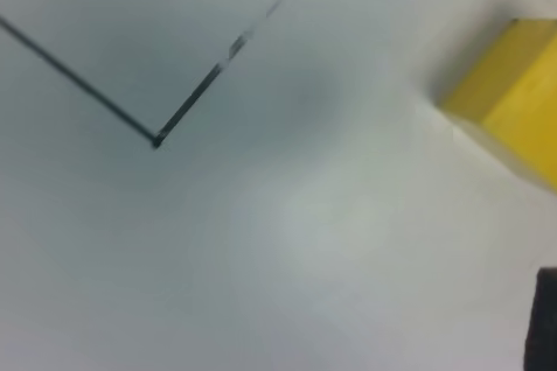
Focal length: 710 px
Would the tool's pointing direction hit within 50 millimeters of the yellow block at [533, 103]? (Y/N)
N

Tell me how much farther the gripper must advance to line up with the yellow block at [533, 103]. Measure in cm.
That'd be 11.2 centimeters.

